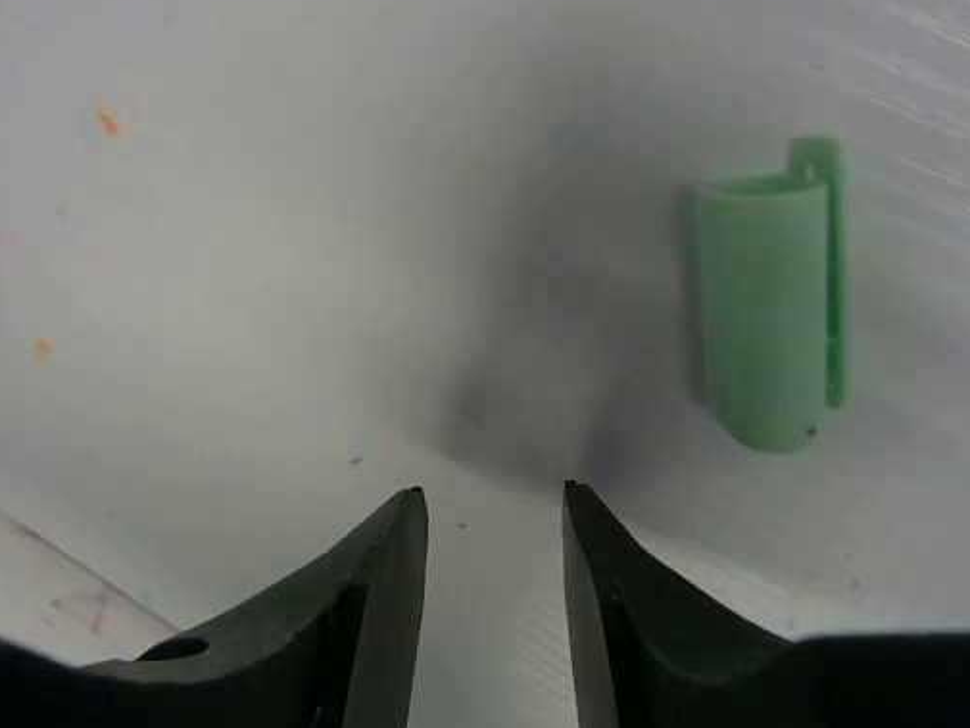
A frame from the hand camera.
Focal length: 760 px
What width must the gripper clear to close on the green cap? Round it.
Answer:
2 cm
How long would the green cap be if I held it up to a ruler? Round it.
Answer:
5 cm
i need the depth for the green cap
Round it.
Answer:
12 cm
